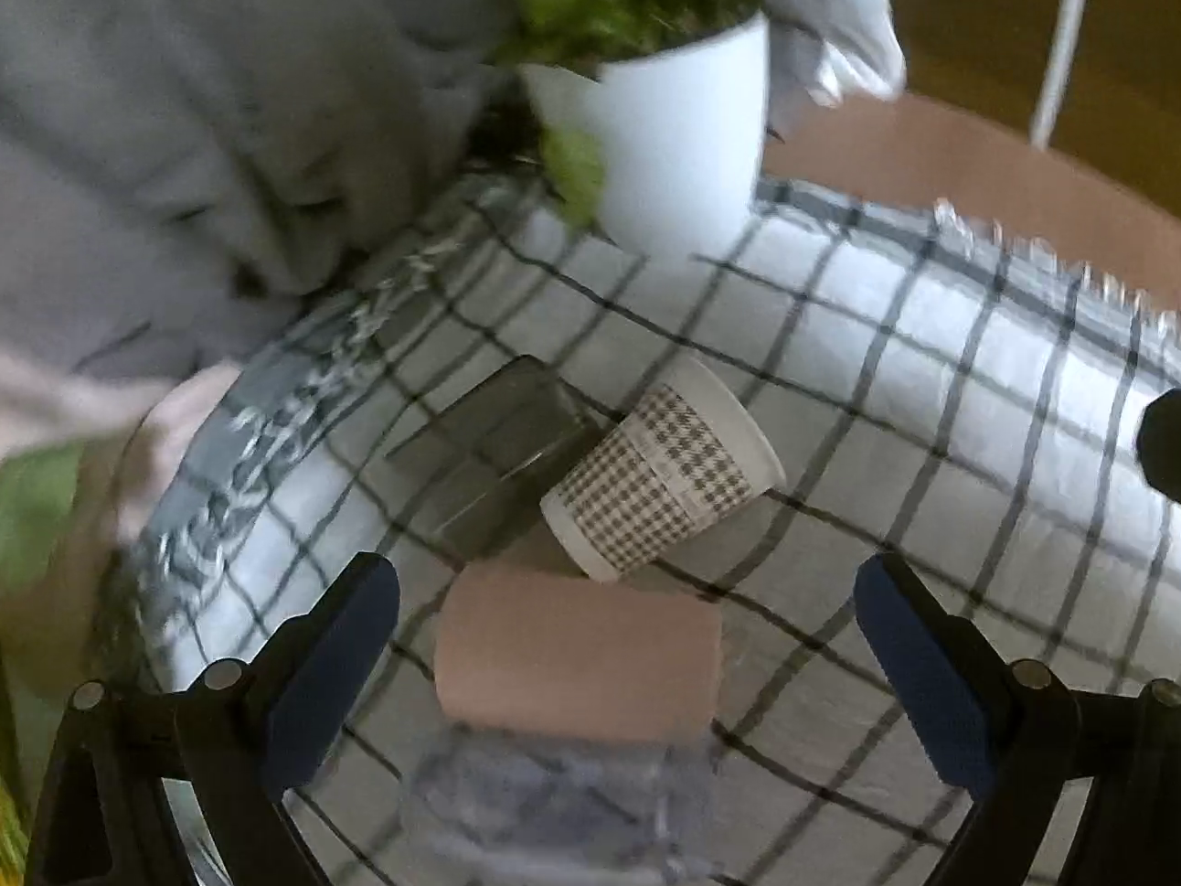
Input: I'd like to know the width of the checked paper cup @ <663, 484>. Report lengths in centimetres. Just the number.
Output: 5.8
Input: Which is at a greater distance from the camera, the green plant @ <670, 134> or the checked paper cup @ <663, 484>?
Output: green plant
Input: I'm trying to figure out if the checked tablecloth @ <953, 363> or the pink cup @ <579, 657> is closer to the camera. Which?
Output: pink cup
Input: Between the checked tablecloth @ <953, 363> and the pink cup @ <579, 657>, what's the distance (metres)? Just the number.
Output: 0.252
